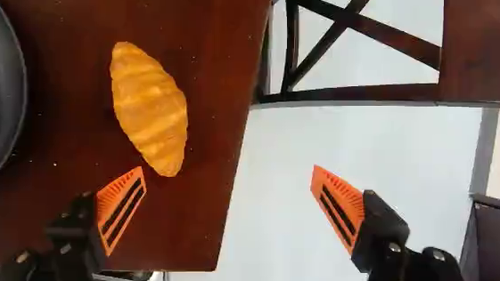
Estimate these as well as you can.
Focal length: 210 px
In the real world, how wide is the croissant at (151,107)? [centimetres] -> 6.5 centimetres
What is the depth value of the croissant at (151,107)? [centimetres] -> 19.8 centimetres
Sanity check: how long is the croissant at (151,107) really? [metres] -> 0.125 metres
